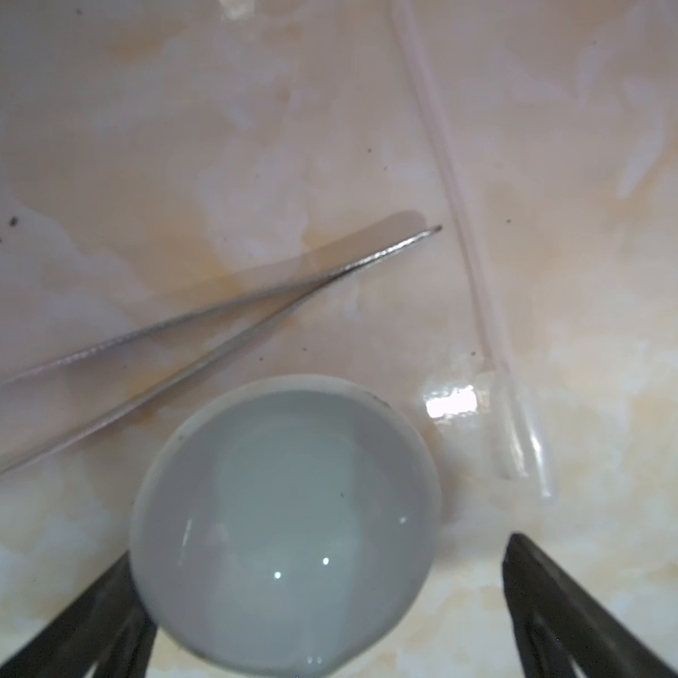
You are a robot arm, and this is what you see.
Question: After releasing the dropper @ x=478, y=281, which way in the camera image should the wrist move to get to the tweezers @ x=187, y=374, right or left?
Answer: left

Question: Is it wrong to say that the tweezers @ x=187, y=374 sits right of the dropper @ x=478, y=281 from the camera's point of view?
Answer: yes

